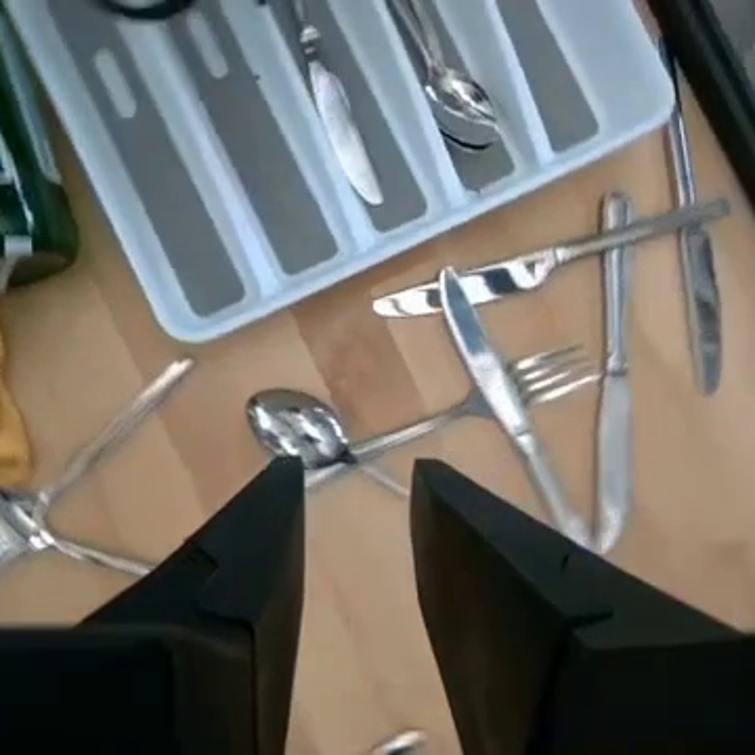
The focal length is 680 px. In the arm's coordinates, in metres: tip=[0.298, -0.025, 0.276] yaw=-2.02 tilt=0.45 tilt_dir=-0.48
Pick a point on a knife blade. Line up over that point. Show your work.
Knife blade: pixel (615, 399)
Where the gripper would land: (307, 453)
Gap right in the image ~ 0.188 m
Gap up in the image ~ 0.032 m
Image right, in the arm's axes = (cos(yaw), sin(yaw)) = (cos(-2.02), sin(-2.02)) = (-0.434, -0.901)
Image up, in the arm's axes = (-sin(yaw), cos(yaw)) = (0.901, -0.434)
Move = gap right * image right + gap up * image up = 0.188 * (-0.434, -0.901) + 0.032 * (0.901, -0.434) = (-0.053, -0.183) m
Target = tip + move = (0.298, -0.025) + (-0.053, -0.183) = (0.245, -0.208) m
Distance to move = sqrt((-0.053)**2 + (-0.183)**2) = 0.191 m
Lined up before the move (within 0.02 m)? 0.191 >= 0.02, so no
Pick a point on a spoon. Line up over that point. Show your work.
Spoon: pixel (292, 420)
Where the gripper would land: (307, 453)
Gap right in the image ~ -0.008 m
Gap up in the image ~ 0.019 m
Image right, in the arm's axes = (cos(yaw), sin(yaw)) = (cos(-2.02), sin(-2.02)) = (-0.434, -0.901)
Image up, in the arm's axes = (-sin(yaw), cos(yaw)) = (0.901, -0.434)
Move = gap right * image right + gap up * image up = -0.008 * (-0.434, -0.901) + 0.019 * (0.901, -0.434) = (0.021, -0.001) m
Target = tip + move = (0.298, -0.025) + (0.021, -0.001) = (0.319, -0.026) m
Distance to move = sqrt(0.021**2 + (-0.001)**2) = 0.021 m
Lined up before the move (within 0.02 m)? 0.021 >= 0.02, so no
